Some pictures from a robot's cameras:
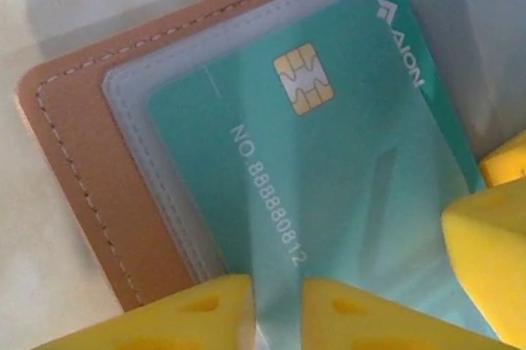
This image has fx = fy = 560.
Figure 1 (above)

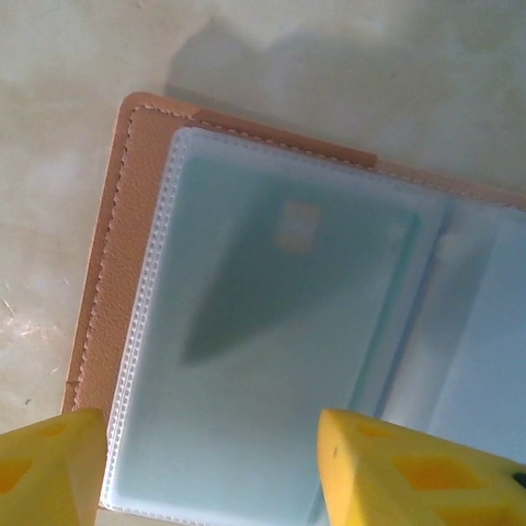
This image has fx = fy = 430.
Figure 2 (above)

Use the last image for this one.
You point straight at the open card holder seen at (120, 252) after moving 2.1 centimeters left and 3.2 centimeters up.
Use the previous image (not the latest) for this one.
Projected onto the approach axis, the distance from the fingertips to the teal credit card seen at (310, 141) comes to 1.7 centimeters.
